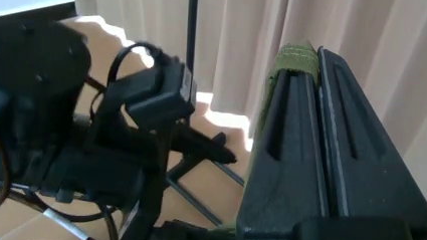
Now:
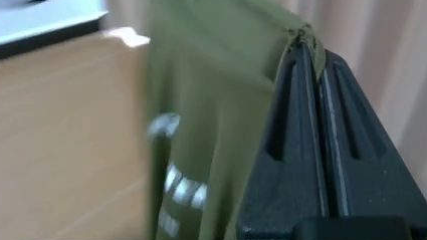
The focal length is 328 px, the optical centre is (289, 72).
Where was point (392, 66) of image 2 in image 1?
[374, 57]
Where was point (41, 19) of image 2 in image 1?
[2, 2]
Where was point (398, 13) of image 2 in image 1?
[382, 3]
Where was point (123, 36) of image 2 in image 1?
[97, 22]
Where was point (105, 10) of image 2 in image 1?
out of view
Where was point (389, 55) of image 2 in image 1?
[371, 46]
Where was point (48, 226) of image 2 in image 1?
[7, 221]
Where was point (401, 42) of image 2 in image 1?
[384, 33]
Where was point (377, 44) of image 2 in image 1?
[360, 35]
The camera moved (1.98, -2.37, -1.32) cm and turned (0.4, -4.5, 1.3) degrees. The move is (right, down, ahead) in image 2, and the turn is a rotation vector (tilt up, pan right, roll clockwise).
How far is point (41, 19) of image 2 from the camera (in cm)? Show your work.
Same point in image 1: (2, 2)
Lens distortion: small
Without the rotation = (2, 2) rotated by (-0.4, 4.5, -1.3) degrees = (44, 14)
Disparity in y = 14 - 19 = -5 px, too small to triangulate
Estimated depth ~ 170.3 cm
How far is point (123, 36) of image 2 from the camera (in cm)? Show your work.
Same point in image 1: (97, 22)
Lens distortion: small
Without the rotation = (97, 22) rotated by (-0.4, 4.5, -1.3) degrees = (129, 30)
Disparity in x = 129 - 123 = 6 px, too small to triangulate
Estimated depth ~ 164.9 cm
